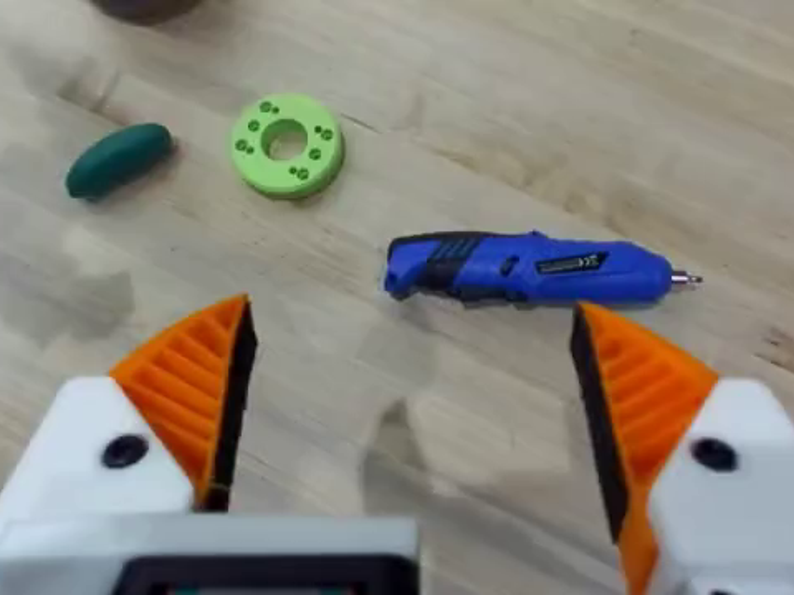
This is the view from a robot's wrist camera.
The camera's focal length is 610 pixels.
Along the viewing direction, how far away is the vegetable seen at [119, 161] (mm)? Approximately 477 millimetres
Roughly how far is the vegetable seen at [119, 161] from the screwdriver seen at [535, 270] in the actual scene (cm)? Approximately 33.3 centimetres
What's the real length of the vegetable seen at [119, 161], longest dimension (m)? Approximately 0.092 metres
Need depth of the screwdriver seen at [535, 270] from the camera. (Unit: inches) Approximately 16.6 inches
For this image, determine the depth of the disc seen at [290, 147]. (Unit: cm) Approximately 49.9 centimetres
